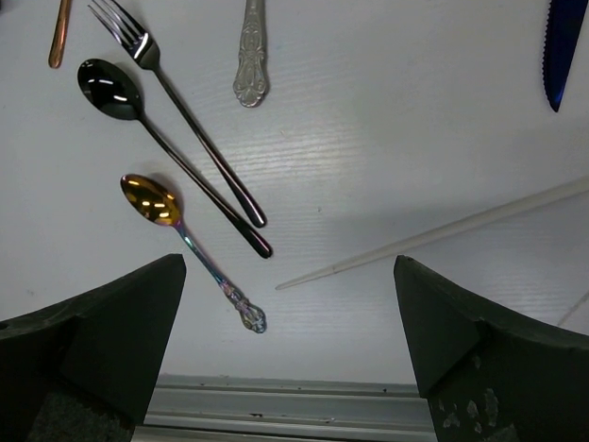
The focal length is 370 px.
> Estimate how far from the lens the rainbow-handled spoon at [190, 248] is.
Depth: 307 mm.
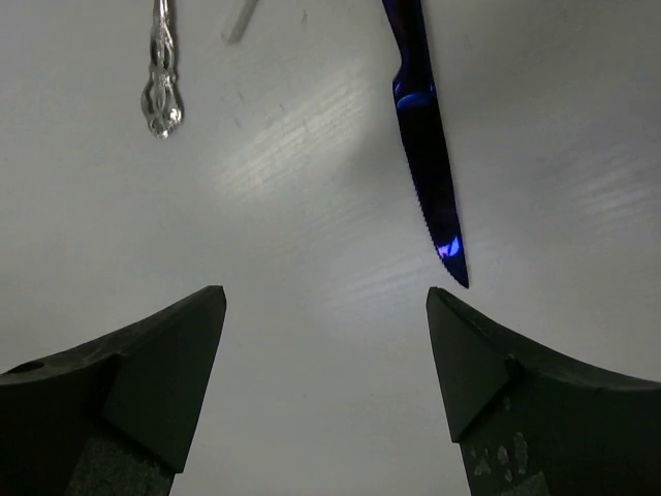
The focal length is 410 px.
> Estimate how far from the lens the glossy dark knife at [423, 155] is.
Depth: 198 mm.
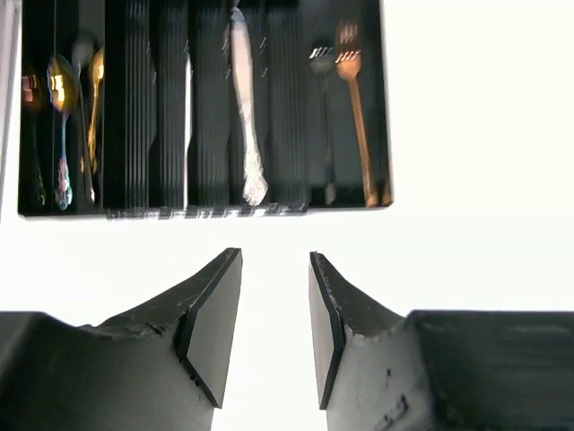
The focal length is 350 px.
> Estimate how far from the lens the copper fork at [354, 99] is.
Depth: 404 mm.
